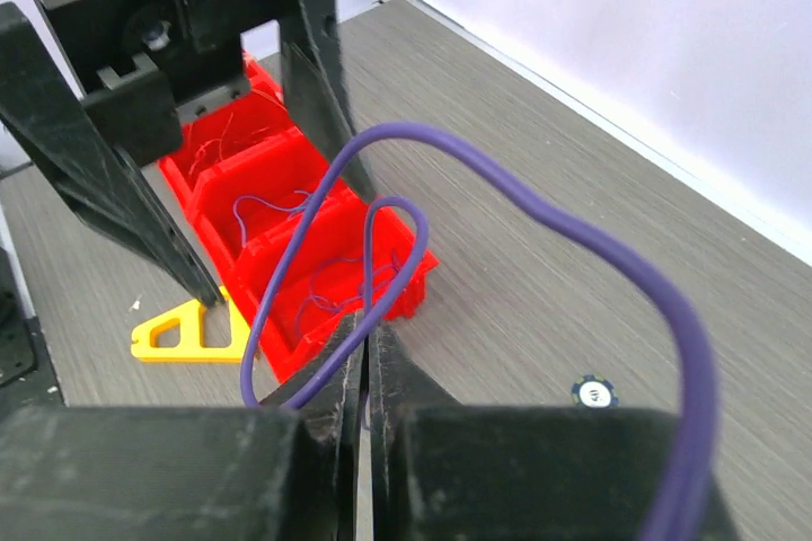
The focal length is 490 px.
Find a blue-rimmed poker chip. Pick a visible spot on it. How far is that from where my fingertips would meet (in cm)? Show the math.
Where the fingertips would meet: at (366, 327), depth ≈ 14.9 cm
Blue-rimmed poker chip: at (593, 391), depth ≈ 45.0 cm
Ahead = object depth − fingertip depth = 45.0 − 14.9 = 30.1 cm
Right of the fingertips ≈ 20.5 cm
Down from the fingertips ≈ 9.4 cm
Distance = √(ahead² + right² + down²) = √(30.1² + 20.5² + 9.4²) = 37.6 cm
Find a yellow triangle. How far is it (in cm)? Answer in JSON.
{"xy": [185, 316], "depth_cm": 51.5}
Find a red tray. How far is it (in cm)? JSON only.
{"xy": [248, 158], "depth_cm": 54.4}
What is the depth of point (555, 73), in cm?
68.8
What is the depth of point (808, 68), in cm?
44.7
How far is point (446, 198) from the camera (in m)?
0.593
